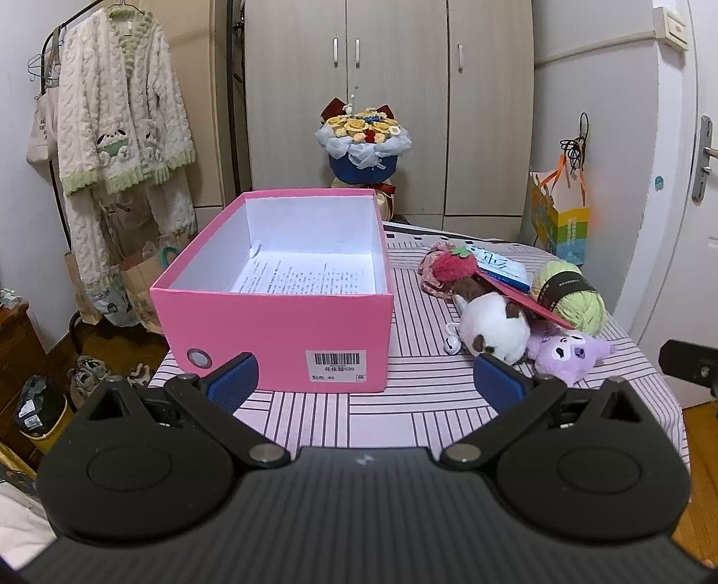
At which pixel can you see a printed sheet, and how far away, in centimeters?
(305, 276), 47.9 centimeters

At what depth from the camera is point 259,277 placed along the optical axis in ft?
1.57

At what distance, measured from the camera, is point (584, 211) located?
0.75m

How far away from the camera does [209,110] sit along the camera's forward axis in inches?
42.96

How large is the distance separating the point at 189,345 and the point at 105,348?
144.9 cm

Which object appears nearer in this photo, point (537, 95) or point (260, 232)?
point (260, 232)

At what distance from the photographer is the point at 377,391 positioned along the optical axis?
301 millimetres

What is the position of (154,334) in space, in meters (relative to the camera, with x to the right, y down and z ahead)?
(-0.977, 0.273, 1.338)

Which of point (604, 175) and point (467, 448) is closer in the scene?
point (467, 448)

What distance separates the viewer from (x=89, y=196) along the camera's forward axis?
0.75 m

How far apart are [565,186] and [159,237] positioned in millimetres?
1436

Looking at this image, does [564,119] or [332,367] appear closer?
[332,367]

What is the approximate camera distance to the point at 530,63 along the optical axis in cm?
95.9

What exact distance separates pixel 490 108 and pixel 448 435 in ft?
3.81

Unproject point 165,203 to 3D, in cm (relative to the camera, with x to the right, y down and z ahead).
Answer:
(-78.5, -29.2, 114.7)

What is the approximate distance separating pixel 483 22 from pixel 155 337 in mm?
1891

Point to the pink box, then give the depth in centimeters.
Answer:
(278, 333), 25.9 centimeters

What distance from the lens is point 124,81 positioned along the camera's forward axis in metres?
0.73

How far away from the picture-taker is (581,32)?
65.5 cm
